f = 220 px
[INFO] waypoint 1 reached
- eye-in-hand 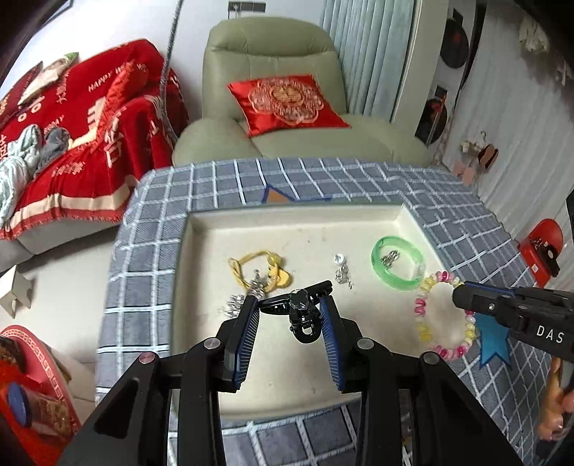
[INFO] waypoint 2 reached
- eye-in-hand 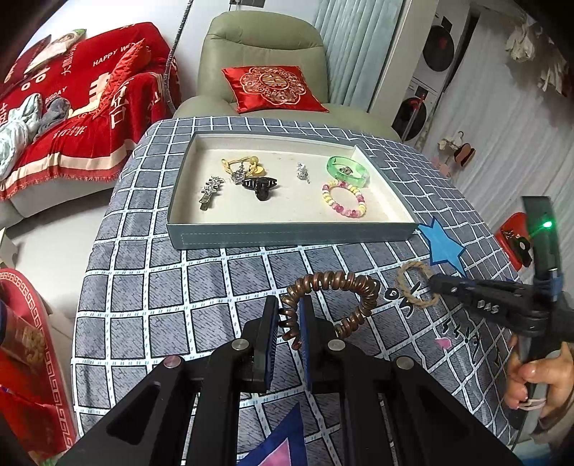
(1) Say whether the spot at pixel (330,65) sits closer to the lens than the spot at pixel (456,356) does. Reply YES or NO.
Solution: NO.
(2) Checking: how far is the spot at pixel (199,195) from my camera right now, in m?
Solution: 0.245 m.
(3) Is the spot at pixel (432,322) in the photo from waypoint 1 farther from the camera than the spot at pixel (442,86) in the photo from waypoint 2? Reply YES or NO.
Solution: NO.
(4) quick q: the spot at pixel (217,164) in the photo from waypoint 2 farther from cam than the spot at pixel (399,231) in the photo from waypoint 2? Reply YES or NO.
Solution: YES.
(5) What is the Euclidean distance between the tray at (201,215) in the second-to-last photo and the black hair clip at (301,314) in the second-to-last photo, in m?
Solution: 0.178 m.
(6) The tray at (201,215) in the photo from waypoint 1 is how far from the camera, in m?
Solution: 0.237 m.
